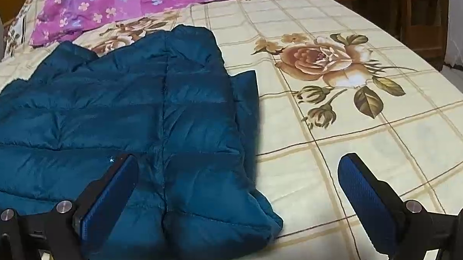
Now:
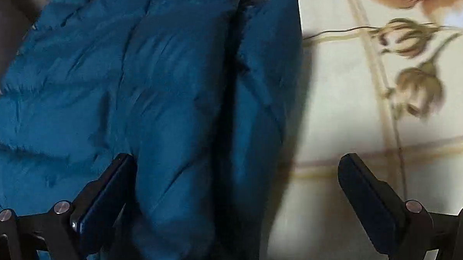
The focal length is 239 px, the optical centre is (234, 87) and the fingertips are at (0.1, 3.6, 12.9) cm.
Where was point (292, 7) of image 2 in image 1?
[253, 78]
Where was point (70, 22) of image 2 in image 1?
[83, 70]
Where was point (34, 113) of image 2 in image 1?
[81, 124]
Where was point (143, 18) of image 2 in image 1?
[166, 76]
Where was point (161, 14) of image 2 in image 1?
[183, 75]
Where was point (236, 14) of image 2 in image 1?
[226, 79]
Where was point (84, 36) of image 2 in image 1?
[114, 81]
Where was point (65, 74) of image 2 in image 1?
[110, 101]
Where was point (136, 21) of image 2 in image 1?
[163, 77]
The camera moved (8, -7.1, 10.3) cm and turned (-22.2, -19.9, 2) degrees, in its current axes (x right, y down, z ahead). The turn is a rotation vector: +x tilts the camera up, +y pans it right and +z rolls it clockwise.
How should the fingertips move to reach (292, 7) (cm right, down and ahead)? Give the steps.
Same point in image 1: (253, 78)
Lens distortion: small
With the camera's turn undone = (253, 78) rotated by (22.2, 19.9, -2) degrees = (348, -31)
Parallax in x = 348 − 292 = 56 px
Pixels from centre = 348 − 234 = 114 px
Depth = (focal length × move right − pixels from centre × move ahead) ÷ parallax = (239 × 8 − 114 × 10.3) ÷ 56 = (1912 − 1174.2) ÷ 56 = 737.8 ÷ 56 = 13.2 cm
Right of the camera ≈ 3.4 cm
Down from the camera ≈ -4.7 cm
From the fingertips = (right, down, depth) − fingertips = (3.4, -4.7, 13.2) − (0.1, 3.6, 12.9) = (3.3, -8.3, 0.3) cm
Between the fingers? no
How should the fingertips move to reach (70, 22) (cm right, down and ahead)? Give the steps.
Same point in image 1: (83, 70)
Lens distortion: too large to triangulate
Estimated depth ≈ 22.5 cm
Right of the camera ≈ -19.2 cm
Down from the camera ≈ -7.6 cm
From the fingertips = (right, down, depth) − fingertips = (-19.2, -7.6, 22.5) − (0.1, 3.6, 12.9) = (-19.3, -11.2, 9.6) cm
Between the fingers? no
